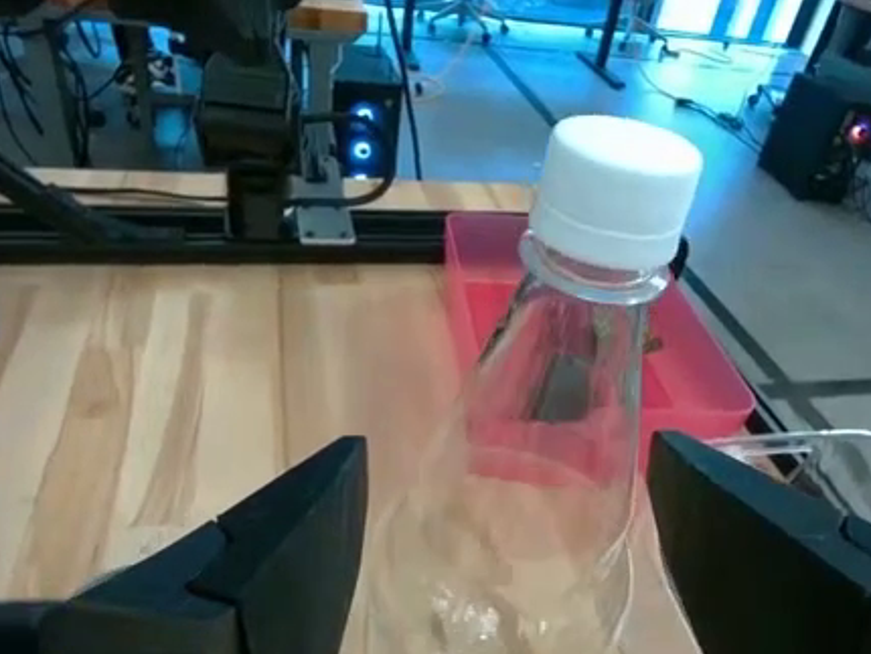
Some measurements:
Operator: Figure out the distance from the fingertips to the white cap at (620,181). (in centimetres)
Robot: 5.2 cm
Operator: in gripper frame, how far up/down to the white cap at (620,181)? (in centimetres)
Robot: 4.4 cm up
